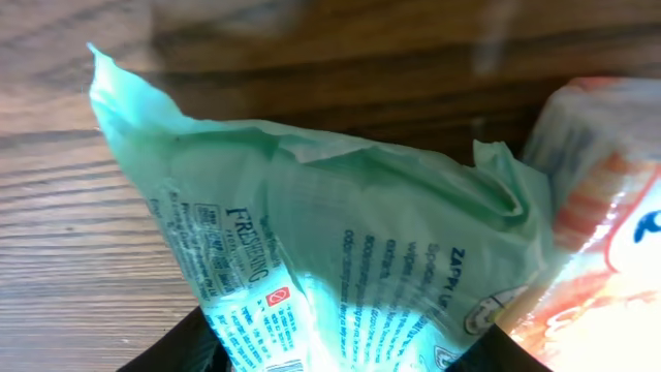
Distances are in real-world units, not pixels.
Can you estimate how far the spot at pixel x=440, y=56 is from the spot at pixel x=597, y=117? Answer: 2.7 cm
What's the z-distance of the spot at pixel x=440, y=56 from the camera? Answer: 6.2 cm
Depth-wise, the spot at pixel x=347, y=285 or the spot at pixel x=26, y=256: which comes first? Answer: the spot at pixel x=347, y=285
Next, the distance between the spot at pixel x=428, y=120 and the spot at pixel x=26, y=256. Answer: 14.5 cm
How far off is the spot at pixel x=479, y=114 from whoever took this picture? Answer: 6.9 cm
